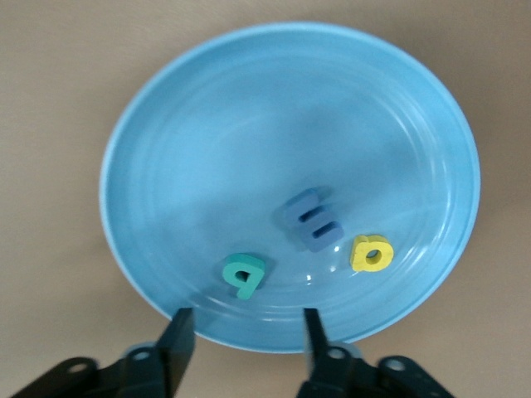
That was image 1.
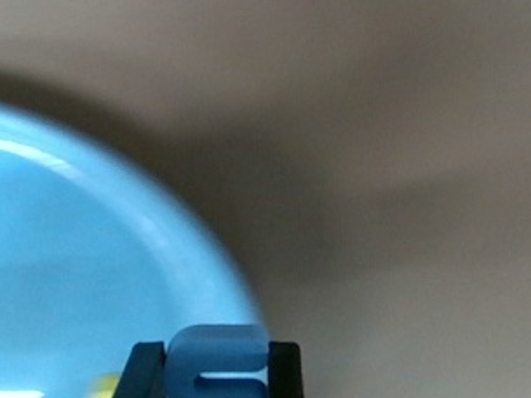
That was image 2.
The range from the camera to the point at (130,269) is 21.5 centimeters.
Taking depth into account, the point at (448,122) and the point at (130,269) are 10.7 centimeters apart.
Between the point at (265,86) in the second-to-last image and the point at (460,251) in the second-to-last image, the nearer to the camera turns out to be the point at (265,86) in the second-to-last image.
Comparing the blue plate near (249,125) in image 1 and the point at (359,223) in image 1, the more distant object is the point at (359,223) in image 1.
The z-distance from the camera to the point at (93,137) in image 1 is 17.1 centimeters.
